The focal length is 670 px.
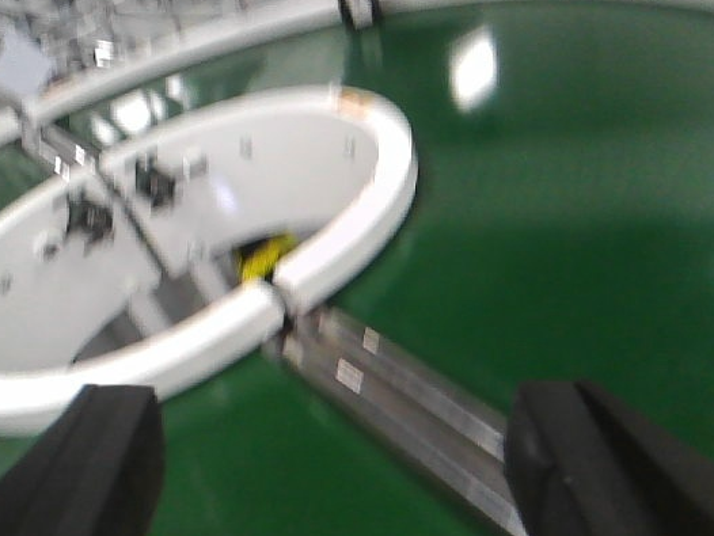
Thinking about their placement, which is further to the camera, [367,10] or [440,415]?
[367,10]

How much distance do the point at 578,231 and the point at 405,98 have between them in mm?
436

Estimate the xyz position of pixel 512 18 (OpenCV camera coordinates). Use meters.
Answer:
(0.257, -0.414, 1.114)

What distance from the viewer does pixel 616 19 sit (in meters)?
0.984

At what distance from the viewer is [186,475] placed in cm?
52.0

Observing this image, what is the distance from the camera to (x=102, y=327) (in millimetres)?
1026

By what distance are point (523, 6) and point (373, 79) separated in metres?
0.302

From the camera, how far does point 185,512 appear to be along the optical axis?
0.492 m

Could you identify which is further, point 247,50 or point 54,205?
point 247,50

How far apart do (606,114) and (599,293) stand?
1.008 feet

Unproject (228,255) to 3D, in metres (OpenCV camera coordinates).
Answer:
(-0.224, -0.021, 1.161)

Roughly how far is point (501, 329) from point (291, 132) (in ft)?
1.849

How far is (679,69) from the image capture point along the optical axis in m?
0.804

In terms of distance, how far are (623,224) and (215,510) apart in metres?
0.420

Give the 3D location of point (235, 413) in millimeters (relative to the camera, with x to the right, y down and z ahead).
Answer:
(-101, 121, 557)

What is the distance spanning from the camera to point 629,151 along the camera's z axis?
698 mm

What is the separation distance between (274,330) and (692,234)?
37.0 centimetres

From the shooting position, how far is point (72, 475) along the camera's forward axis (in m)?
0.094

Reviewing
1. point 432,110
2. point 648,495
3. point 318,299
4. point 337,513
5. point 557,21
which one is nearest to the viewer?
point 648,495

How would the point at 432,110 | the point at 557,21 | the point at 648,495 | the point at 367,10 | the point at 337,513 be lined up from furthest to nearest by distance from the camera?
the point at 367,10, the point at 557,21, the point at 432,110, the point at 337,513, the point at 648,495

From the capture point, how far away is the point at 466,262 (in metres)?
0.630

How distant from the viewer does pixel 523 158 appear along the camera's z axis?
2.444ft
